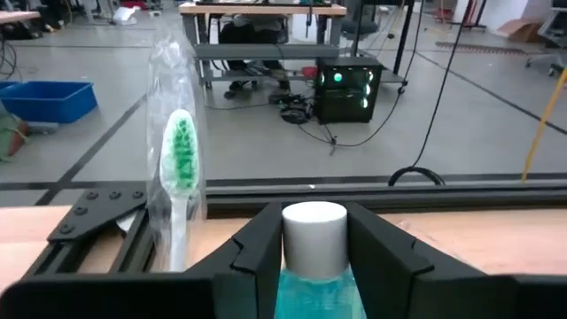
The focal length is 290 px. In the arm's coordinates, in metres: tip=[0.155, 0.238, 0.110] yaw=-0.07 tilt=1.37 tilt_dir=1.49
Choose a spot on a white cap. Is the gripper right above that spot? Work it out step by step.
White cap: at (315, 253)
Spot straight below the gripper: (312, 212)
Error right in the picture ≈ -0.001 m
Error up in the picture ≈ -0.020 m
Picture right, in the arm's axes = (cos(yaw), sin(yaw)) = (cos(-0.07), sin(-0.07)) = (0.998, -0.070)
Picture up, in the arm's axes = (-sin(yaw), cos(yaw)) = (0.070, 0.998)
Move = error right * picture right + error up * picture up = -0.001 * (0.998, -0.070) + (-0.020) * (0.070, 0.998) = (-0.002, -0.020) m
New position = tip + move = (0.155, 0.238) + (-0.002, -0.020) = (0.153, 0.218) m
Length of the move = sqrt((-0.002)^2 + (-0.020)^2) = 0.02010 m
Lined up (within 0.02 m)? 0.02010 >= 0.02, so no
